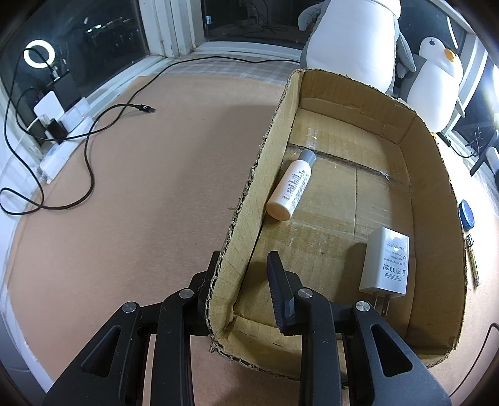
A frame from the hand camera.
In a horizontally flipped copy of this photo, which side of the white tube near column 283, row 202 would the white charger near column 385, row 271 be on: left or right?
left
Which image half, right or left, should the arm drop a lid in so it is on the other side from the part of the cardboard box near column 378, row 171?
left
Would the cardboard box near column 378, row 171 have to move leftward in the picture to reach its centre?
yes
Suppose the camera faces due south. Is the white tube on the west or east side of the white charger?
east
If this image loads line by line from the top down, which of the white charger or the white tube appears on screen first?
the white tube
